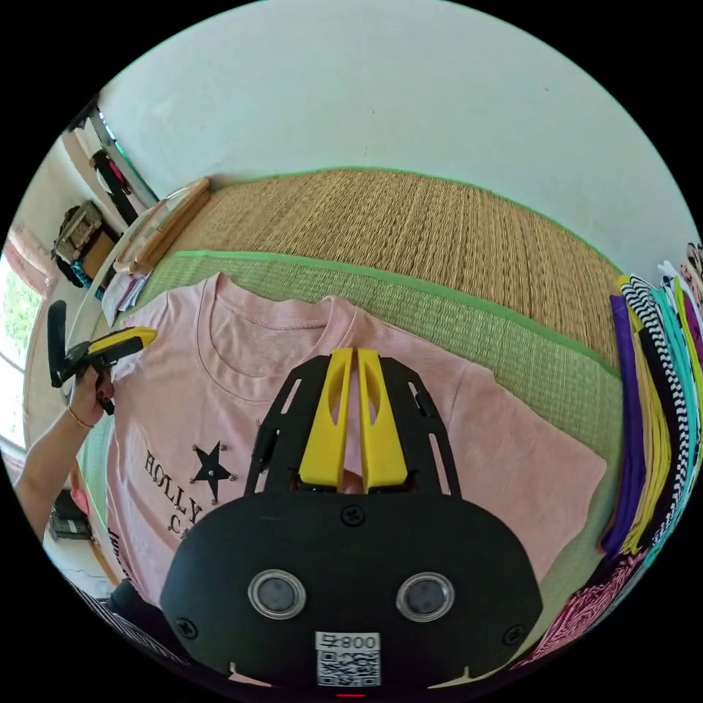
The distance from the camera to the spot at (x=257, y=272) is 28.7 cm.
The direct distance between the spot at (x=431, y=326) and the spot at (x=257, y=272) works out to 27.0 cm.
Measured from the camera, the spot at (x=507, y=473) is 15.7 cm away.
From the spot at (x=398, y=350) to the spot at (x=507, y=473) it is 17.9 cm.
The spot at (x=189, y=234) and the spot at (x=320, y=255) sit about 47.1 cm from each other.
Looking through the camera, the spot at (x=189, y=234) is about 39.9 cm away.
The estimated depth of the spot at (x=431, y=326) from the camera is 22.0 cm.
